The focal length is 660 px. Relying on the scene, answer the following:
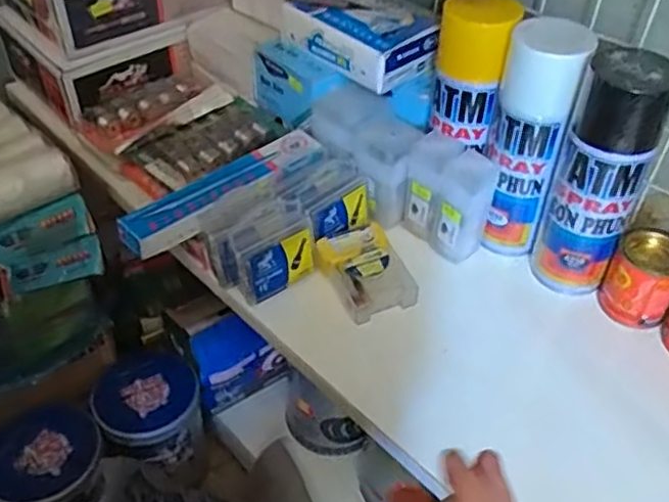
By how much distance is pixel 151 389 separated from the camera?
73.7cm

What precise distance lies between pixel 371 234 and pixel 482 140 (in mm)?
127

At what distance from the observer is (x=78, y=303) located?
68.7 cm

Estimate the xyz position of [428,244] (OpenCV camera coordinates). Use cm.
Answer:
(8.8, -0.6, 61.6)

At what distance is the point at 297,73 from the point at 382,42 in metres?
0.10

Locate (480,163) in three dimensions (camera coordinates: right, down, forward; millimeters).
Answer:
(124, -75, 557)

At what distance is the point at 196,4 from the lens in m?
0.73

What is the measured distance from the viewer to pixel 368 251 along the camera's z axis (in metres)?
0.57

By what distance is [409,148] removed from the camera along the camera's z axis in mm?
580

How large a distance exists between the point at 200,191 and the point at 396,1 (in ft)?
0.93

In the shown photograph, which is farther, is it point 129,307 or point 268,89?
point 129,307

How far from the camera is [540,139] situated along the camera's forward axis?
0.52m

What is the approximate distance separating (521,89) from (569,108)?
1.54 inches

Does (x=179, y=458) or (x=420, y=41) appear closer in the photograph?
(x=420, y=41)

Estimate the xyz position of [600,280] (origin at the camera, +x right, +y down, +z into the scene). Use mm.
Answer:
(229, 26, 567)

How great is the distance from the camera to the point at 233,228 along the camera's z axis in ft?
1.79

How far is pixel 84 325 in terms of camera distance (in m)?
0.71

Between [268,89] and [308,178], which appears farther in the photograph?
[268,89]

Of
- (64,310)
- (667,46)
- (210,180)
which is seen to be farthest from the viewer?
(64,310)

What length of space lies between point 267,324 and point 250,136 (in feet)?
0.61

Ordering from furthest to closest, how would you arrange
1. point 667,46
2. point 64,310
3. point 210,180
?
point 64,310, point 210,180, point 667,46

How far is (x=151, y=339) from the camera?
0.83m

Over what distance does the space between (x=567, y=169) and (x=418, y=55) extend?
18.1cm
